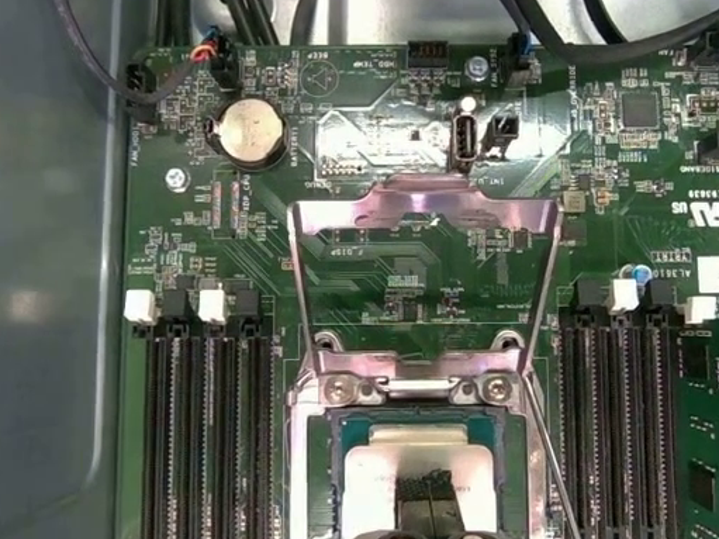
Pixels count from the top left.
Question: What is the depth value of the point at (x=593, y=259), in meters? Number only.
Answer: 0.169

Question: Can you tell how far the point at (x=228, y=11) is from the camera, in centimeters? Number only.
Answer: 19.9

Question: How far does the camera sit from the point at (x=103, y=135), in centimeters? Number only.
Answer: 17.1

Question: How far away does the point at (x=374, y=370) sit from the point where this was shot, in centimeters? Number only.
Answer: 16.6

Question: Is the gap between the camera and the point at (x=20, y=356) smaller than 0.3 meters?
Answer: yes

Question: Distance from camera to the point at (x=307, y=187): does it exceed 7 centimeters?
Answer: yes

